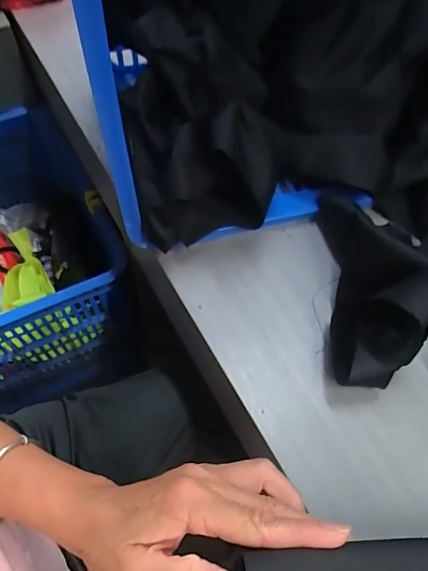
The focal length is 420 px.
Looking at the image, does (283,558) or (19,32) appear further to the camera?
(19,32)

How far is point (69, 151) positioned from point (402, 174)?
61.2 centimetres

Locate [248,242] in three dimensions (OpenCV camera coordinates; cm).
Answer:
(4.1, -4.8, 50.3)

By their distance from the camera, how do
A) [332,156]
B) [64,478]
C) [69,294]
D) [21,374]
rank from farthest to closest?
[21,374], [69,294], [332,156], [64,478]

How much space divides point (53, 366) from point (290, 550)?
671 millimetres

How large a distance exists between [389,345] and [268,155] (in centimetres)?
22.3

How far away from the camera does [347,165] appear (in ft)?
1.629

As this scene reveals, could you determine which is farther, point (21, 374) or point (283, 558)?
point (21, 374)

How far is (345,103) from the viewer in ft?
1.598

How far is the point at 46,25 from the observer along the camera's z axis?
70.3 cm

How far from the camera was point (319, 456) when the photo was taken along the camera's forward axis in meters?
0.391

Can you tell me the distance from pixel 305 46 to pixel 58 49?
1.419ft

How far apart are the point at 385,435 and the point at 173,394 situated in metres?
0.255

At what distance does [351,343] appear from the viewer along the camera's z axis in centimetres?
39.0

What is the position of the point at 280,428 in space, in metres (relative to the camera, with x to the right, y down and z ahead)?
(0.065, 0.141, 0.399)

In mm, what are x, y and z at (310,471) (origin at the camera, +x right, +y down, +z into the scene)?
(92, 179, 386)

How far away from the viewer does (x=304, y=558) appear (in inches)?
8.12

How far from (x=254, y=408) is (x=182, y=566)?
0.217 meters

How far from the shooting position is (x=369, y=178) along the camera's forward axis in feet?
1.634

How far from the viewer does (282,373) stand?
1.379 feet

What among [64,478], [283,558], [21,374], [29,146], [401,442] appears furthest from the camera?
[29,146]

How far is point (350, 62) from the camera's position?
45.1cm

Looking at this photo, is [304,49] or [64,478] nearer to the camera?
[64,478]
